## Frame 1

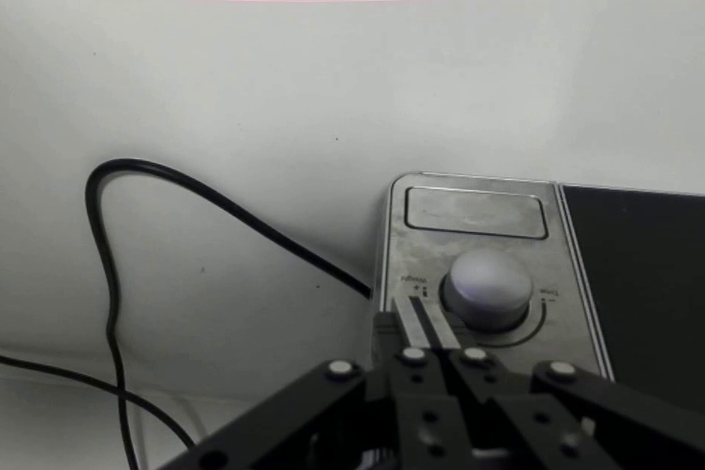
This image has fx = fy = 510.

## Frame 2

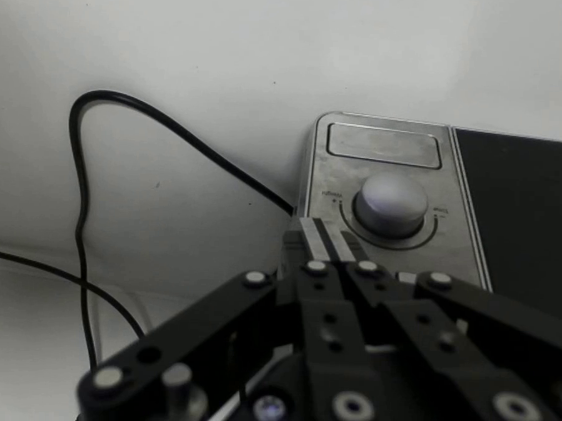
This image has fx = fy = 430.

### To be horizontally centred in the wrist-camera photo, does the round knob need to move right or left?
Left

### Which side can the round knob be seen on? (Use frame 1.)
Right

